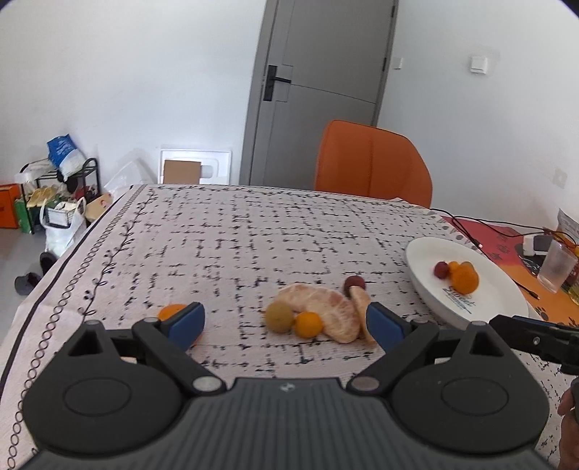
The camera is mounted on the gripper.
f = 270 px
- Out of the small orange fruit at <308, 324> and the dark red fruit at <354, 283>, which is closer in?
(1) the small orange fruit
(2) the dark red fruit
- (1) the small orange fruit
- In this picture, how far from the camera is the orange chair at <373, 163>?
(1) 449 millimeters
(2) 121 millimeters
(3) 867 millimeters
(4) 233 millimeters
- (3) 867 millimeters
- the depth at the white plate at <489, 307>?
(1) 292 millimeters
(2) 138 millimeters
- (1) 292 millimeters
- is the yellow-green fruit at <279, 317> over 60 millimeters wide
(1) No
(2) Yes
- (1) No
